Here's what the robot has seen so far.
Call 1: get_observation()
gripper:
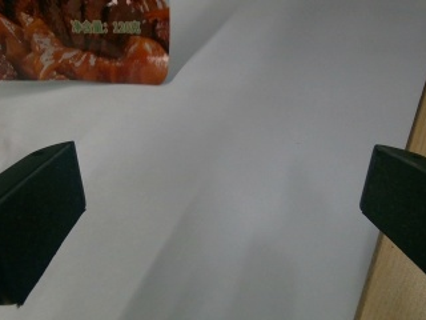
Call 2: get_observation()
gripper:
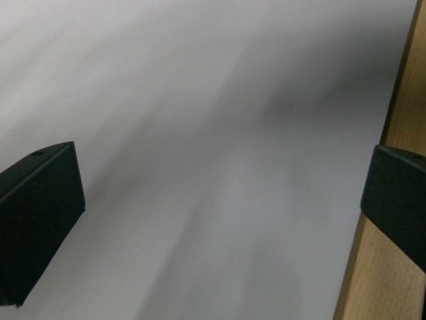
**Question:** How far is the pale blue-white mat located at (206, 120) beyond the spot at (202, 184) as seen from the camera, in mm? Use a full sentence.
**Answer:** The range offset of the pale blue-white mat located at (206, 120) beyond the spot at (202, 184) is 26 millimetres.

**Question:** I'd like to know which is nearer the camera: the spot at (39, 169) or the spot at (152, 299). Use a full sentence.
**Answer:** From the camera's viewpoint, the closer of the spot at (39, 169) and the spot at (152, 299) is the spot at (39, 169).

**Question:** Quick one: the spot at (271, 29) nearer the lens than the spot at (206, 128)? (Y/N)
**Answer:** N

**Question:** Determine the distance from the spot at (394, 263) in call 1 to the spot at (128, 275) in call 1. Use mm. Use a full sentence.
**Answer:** Measured point to point, the spot at (394, 263) in call 1 and the spot at (128, 275) in call 1 are 114 millimetres apart.

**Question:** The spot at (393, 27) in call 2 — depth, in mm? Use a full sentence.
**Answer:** Judging by eye, the spot at (393, 27) in call 2 is 208 millimetres from the camera.

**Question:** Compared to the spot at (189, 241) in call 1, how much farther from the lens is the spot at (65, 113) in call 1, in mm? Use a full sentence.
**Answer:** The additional distance from the camera to the spot at (65, 113) in call 1, beyond the spot at (189, 241) in call 1, is 57 millimetres.

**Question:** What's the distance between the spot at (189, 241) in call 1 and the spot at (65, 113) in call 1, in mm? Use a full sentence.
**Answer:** The 3D distance between the spot at (189, 241) in call 1 and the spot at (65, 113) in call 1 comes to 126 millimetres.

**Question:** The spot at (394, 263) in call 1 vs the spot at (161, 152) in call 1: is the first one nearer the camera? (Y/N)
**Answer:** Y

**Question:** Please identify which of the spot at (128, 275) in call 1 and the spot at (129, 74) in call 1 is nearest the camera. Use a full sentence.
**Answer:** The spot at (128, 275) in call 1 and the spot at (129, 74) in call 1 differ in depth, and the closer of them is the spot at (128, 275) in call 1.

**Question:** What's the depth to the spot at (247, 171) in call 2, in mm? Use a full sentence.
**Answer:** Relative to the camera, the spot at (247, 171) in call 2 sits at a depth of 157 millimetres.

